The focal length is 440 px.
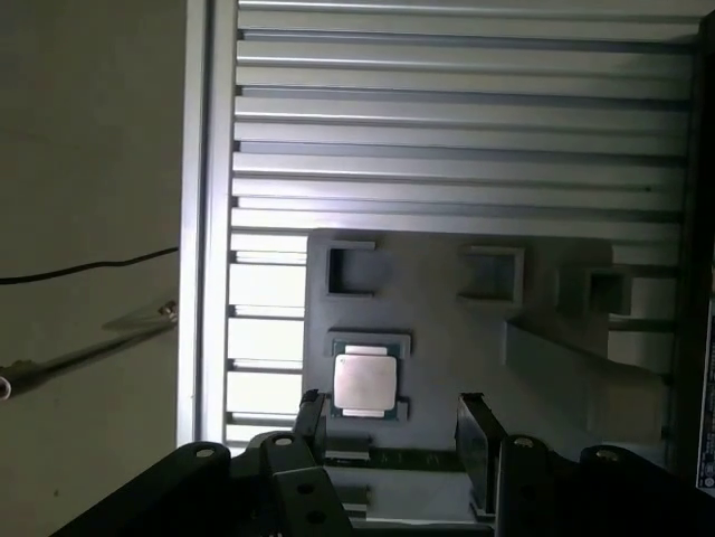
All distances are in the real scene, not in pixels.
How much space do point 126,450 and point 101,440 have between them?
75 millimetres

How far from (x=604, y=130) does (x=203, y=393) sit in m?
0.349

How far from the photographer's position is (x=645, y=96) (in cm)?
31.2

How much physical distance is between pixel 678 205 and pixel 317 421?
1.040 feet

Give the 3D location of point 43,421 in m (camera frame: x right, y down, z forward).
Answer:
(-0.854, 0.398, 1.182)

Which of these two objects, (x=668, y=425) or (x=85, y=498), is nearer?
(x=668, y=425)

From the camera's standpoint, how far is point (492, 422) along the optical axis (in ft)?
0.438

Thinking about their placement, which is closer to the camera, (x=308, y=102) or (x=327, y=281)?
(x=327, y=281)

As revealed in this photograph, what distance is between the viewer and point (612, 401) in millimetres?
175

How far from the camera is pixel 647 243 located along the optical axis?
0.316 m

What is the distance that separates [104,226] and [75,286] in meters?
0.178

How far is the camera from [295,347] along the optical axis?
1.060 feet

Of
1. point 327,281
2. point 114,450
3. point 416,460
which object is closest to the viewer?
point 327,281

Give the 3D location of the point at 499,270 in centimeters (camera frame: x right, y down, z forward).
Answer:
(9.8, -0.3, 30.6)

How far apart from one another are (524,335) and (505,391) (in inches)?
2.22

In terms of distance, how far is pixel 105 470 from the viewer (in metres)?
1.191

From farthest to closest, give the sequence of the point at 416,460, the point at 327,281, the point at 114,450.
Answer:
the point at 114,450 → the point at 416,460 → the point at 327,281

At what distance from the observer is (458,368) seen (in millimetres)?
315

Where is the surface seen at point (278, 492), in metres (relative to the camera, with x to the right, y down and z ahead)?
(-0.016, 0.044, 0.089)

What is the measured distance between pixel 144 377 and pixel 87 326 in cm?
20.2

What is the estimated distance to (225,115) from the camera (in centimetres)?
31.7

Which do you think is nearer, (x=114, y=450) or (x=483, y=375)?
(x=483, y=375)

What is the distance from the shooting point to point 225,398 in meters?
0.326
